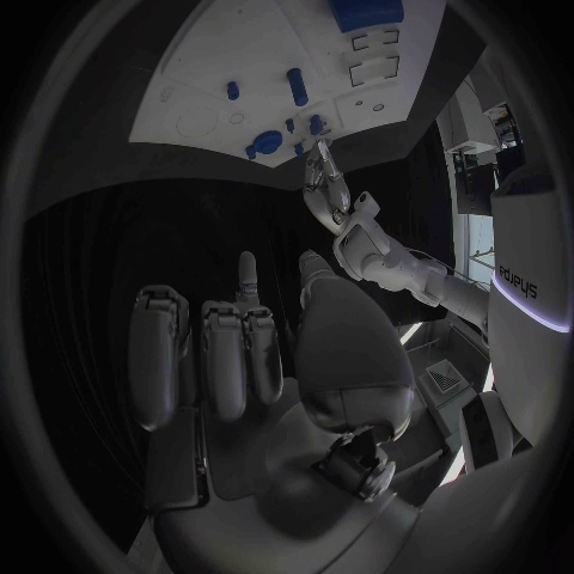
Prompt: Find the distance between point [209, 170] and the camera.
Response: The distance between the lens and point [209, 170] is 32.7 centimeters.

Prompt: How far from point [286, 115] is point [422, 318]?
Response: The vector from point [422, 318] to point [286, 115] has a length of 157.7 centimeters.

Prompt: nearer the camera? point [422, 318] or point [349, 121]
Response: Comparing how far point [422, 318] and point [349, 121] are from the camera, the nearer is point [349, 121].

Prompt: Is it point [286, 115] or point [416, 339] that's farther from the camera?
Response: Of point [286, 115] and point [416, 339], the more distant from the viewpoint is point [416, 339].

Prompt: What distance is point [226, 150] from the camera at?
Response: The distance from the camera to point [226, 150] is 27.4 centimeters.

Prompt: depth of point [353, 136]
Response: The range from the camera to point [353, 136] is 33.4 centimeters.

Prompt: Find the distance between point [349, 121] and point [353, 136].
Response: The distance of point [349, 121] from point [353, 136] is about 10.1 centimeters.

